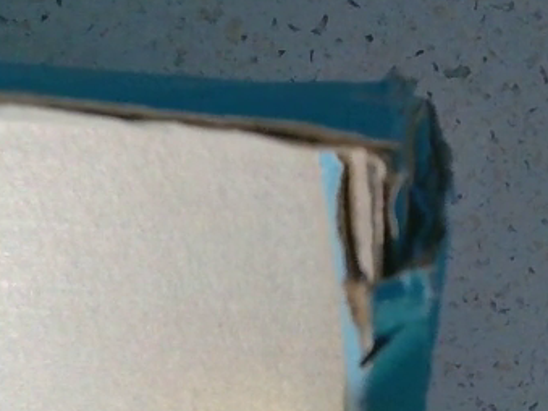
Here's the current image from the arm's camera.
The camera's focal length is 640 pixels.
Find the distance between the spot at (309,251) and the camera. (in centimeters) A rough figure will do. about 14 centimeters
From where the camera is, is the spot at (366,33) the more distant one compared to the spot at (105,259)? yes
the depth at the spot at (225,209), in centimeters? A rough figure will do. about 14 centimeters
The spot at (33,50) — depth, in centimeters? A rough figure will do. about 16 centimeters
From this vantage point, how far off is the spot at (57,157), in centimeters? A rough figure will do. about 14 centimeters
